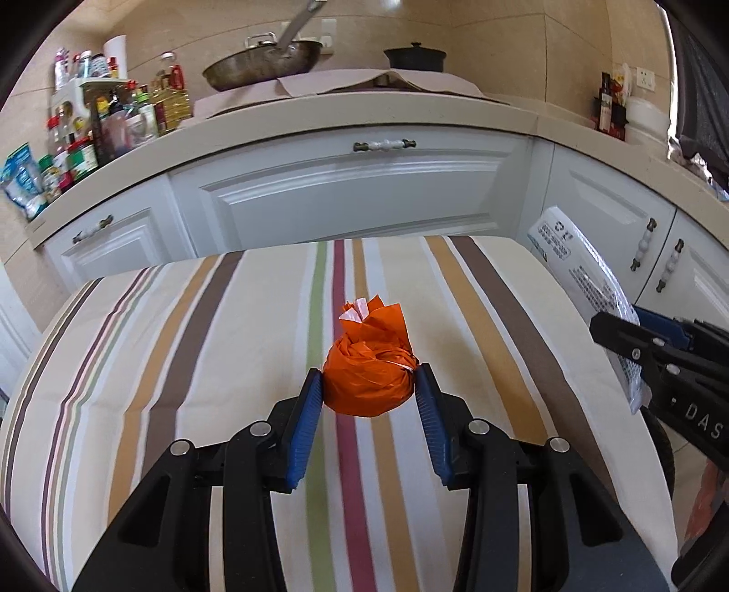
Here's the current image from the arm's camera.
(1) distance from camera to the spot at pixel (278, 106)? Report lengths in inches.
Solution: 13.4 inches
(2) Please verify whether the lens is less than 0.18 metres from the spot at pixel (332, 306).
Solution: No
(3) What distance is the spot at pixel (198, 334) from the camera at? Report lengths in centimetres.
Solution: 22.0 centimetres
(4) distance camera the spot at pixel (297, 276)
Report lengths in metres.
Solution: 0.278 metres
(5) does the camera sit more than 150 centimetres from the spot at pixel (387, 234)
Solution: No
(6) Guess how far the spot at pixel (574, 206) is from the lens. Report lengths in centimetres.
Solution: 48.6 centimetres
